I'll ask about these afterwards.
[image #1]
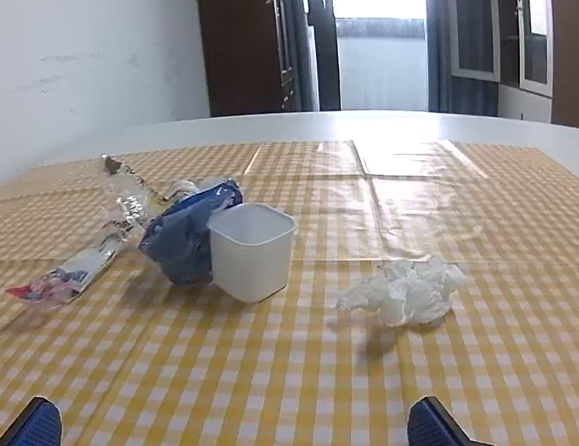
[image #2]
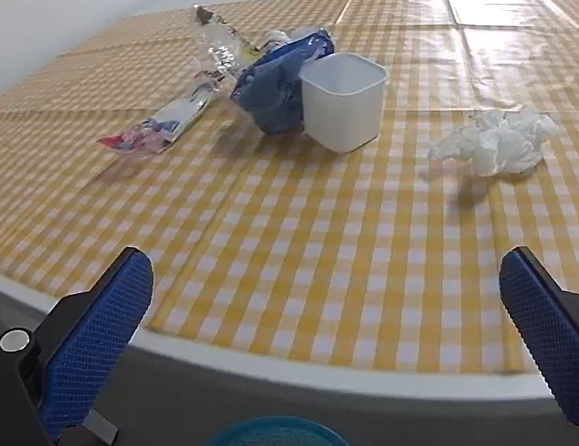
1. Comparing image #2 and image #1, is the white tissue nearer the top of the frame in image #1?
no
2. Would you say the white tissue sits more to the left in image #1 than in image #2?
yes
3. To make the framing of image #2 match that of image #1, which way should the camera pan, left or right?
right
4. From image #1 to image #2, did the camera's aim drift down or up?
down
